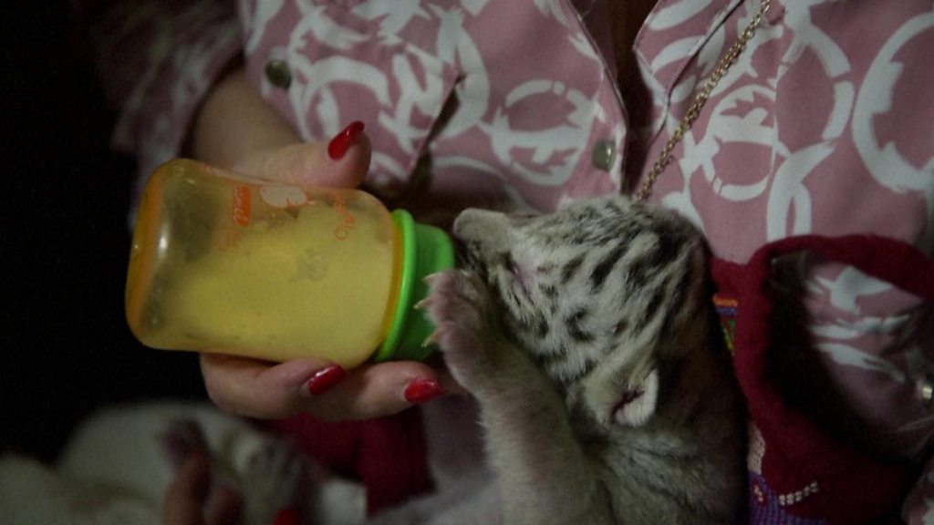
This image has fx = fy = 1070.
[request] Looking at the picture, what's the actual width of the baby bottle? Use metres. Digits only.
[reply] 0.057
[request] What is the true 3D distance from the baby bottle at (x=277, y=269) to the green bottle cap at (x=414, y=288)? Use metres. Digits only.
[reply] 0.045
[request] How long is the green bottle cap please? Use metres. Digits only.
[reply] 0.047
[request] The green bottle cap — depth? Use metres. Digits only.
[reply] 0.354
